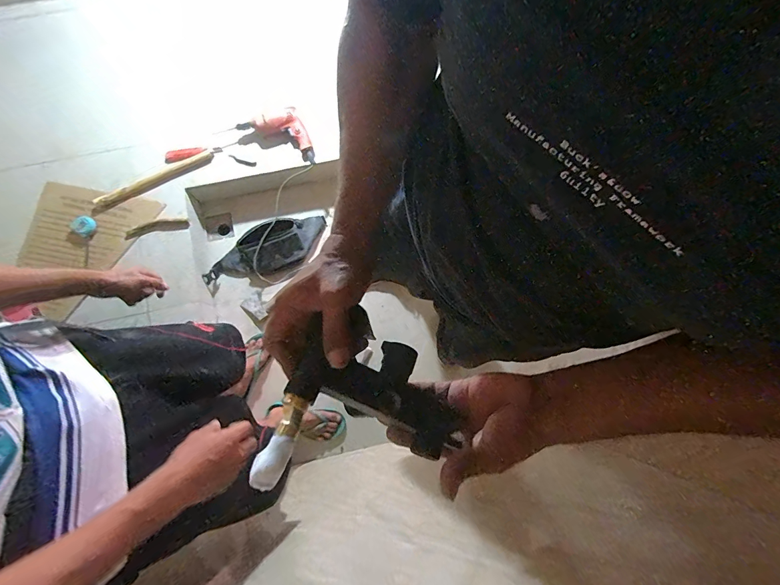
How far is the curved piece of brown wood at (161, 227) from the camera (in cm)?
131.0
